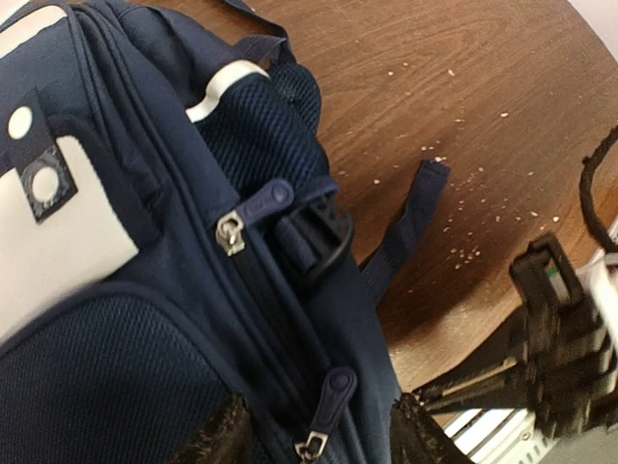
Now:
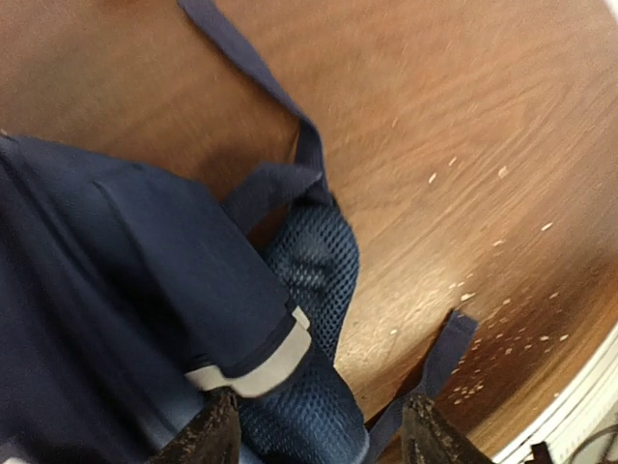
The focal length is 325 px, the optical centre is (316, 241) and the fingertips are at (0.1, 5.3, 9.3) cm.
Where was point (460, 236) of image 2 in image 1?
[422, 112]
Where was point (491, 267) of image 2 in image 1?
[456, 138]
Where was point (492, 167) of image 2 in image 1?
[441, 69]
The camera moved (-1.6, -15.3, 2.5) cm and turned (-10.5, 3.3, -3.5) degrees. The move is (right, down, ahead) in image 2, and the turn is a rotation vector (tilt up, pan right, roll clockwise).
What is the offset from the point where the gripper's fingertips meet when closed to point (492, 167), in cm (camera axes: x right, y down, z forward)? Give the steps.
Same point in image 1: (441, 69)
Lens distortion: too large to triangulate
Estimated depth ≈ 22.1 cm
Right of the camera ≈ 13.5 cm
Down from the camera ≈ -5.7 cm
Offset = (right, down, depth) − fingertips = (13.5, -5.7, 22.1) − (0.1, 5.3, 9.3) = (13.4, -11.0, 12.8) cm
Would the fingertips close on that exact spot? no
